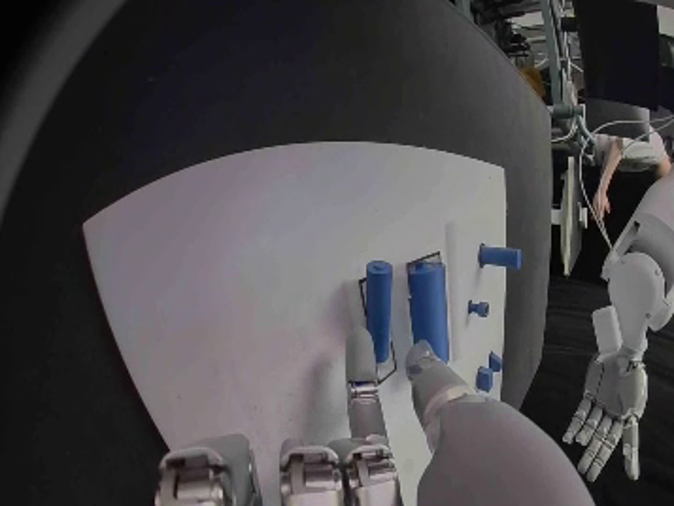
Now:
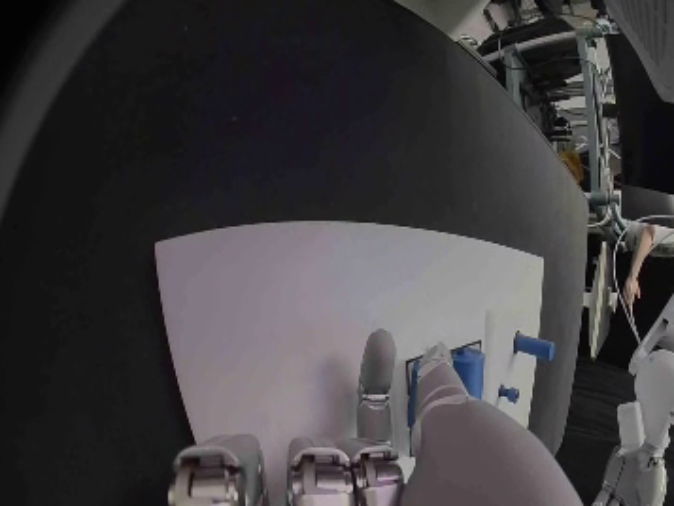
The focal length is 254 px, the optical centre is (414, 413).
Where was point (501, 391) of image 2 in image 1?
[470, 307]
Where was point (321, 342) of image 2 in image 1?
[267, 276]
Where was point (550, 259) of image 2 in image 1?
[511, 167]
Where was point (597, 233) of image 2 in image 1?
[562, 148]
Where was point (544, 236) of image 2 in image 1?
[504, 147]
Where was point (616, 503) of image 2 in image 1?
[598, 410]
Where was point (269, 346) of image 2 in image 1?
[210, 292]
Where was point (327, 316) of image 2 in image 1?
[270, 247]
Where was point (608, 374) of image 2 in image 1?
[582, 291]
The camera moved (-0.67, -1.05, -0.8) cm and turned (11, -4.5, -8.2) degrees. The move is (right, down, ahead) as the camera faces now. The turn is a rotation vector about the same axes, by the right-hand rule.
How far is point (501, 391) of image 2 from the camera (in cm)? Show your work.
In image 1: (470, 307)
Lens distortion: too large to triangulate
Estimated depth: about 26.2 cm
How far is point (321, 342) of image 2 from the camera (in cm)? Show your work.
In image 1: (267, 276)
Lens distortion: too large to triangulate
Estimated depth: about 12.2 cm
